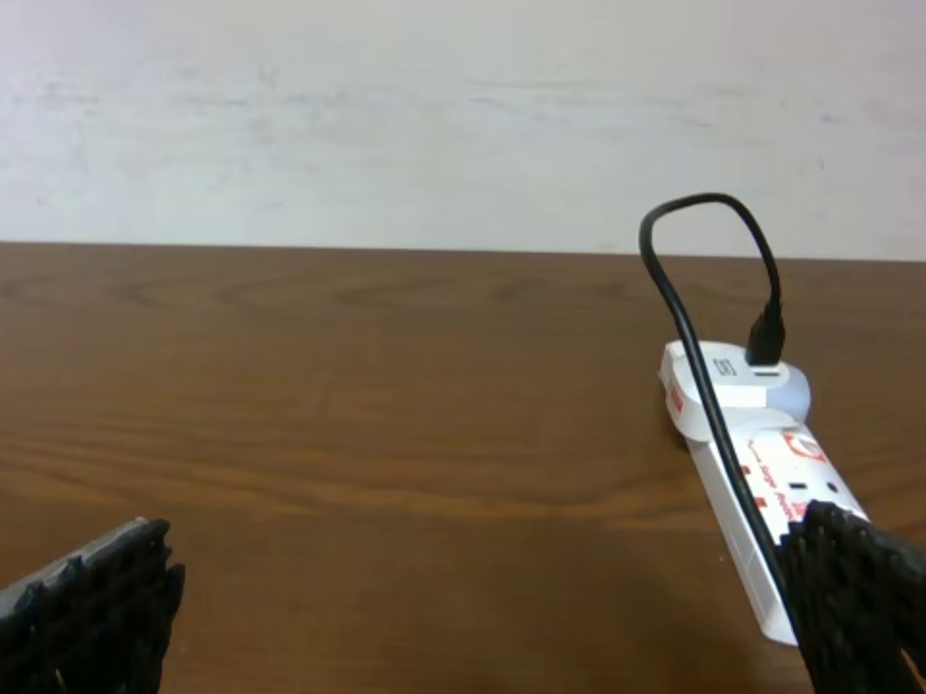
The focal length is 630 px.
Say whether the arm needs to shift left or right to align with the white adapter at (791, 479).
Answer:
right
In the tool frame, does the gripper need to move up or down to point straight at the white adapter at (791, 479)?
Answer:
down
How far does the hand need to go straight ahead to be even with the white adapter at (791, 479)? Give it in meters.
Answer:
0.181 meters
